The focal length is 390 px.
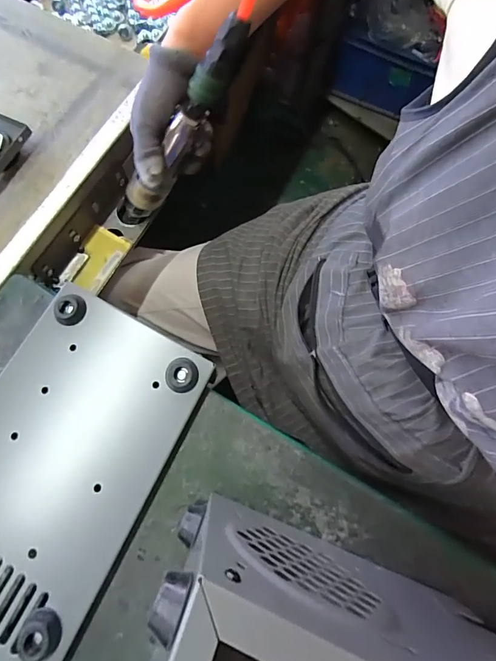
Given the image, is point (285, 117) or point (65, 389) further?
point (285, 117)

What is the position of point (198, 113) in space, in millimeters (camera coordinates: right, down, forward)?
(-43, -191, 302)

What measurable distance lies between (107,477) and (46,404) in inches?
2.87

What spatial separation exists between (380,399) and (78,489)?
0.255 m

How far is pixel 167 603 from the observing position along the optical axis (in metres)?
0.200

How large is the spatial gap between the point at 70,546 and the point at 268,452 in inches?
6.08

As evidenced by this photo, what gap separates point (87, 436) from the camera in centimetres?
32.2

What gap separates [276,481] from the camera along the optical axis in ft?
1.118

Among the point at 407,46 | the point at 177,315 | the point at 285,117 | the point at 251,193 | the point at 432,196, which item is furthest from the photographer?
the point at 251,193

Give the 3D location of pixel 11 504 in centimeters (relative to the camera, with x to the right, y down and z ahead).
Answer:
(-17.3, 11.7, 31.4)

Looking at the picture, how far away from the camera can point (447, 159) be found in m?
0.214

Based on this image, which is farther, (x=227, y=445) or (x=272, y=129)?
(x=272, y=129)

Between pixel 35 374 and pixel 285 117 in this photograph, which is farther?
pixel 285 117

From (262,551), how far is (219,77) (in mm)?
317

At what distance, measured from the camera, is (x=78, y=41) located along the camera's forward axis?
38.7cm

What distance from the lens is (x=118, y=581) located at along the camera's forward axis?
12.85 inches

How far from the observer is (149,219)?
0.425 meters

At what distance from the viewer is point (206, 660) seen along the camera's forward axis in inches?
7.34

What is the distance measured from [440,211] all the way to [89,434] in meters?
0.293

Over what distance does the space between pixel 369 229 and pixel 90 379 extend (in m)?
0.258

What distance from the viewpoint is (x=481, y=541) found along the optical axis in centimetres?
46.8

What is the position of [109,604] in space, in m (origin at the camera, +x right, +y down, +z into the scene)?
(-0.099, 0.179, 0.324)

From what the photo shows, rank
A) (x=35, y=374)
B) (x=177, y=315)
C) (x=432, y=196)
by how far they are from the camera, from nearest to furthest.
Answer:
(x=432, y=196) < (x=35, y=374) < (x=177, y=315)
